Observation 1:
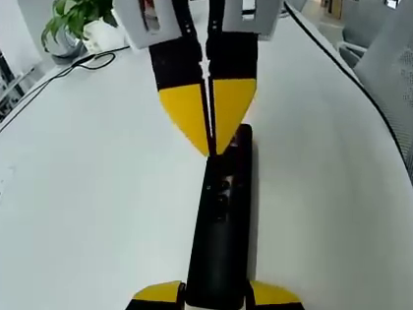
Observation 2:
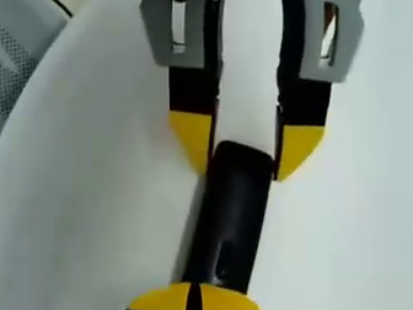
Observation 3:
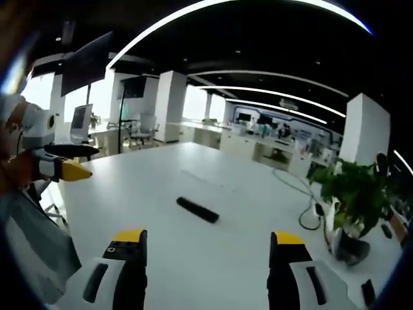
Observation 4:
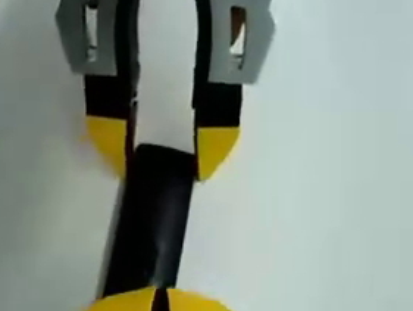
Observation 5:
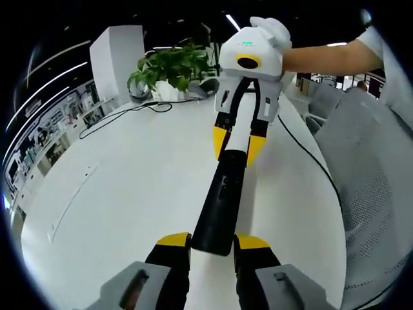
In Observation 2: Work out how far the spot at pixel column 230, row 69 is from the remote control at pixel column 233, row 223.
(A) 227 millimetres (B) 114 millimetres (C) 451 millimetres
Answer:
(B)
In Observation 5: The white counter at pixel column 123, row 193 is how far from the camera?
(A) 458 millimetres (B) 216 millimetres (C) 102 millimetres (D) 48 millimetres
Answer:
(B)
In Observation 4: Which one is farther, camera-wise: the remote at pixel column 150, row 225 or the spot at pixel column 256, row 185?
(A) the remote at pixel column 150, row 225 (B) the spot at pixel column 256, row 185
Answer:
(B)
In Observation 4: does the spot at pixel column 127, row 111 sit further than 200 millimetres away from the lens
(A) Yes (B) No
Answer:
(B)
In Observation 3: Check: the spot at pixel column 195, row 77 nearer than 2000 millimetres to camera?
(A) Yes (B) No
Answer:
(B)
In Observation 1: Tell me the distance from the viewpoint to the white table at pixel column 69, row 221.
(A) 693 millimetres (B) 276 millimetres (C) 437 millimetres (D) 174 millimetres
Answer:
(D)
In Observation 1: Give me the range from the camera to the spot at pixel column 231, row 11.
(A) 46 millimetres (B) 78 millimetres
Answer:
(B)
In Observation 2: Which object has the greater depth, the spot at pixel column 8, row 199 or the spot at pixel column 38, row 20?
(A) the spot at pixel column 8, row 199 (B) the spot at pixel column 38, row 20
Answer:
(B)
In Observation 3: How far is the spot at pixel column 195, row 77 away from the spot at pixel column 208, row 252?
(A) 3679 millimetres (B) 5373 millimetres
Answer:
(B)
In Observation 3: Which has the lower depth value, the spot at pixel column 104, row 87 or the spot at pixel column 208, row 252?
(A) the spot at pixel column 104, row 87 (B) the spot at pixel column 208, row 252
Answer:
(B)
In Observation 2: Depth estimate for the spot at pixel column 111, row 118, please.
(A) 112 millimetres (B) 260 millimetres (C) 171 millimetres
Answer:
(C)
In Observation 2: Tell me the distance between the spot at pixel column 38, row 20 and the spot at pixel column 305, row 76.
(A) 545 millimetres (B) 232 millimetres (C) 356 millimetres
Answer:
(B)
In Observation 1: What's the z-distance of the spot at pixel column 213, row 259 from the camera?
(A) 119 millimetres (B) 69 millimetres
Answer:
(A)
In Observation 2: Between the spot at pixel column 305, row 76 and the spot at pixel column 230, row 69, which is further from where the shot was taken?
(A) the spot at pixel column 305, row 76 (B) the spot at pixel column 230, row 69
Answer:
(B)
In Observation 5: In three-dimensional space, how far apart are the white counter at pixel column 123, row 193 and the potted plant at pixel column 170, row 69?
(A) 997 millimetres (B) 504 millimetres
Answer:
(B)
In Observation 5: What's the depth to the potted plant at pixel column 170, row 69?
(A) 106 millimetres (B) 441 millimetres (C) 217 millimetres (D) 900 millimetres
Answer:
(B)
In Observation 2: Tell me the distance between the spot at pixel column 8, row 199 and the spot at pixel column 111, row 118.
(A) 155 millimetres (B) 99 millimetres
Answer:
(B)
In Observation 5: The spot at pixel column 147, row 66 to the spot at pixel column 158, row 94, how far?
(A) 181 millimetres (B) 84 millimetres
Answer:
(A)
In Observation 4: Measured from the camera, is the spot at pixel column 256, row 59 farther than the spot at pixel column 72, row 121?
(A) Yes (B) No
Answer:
(B)
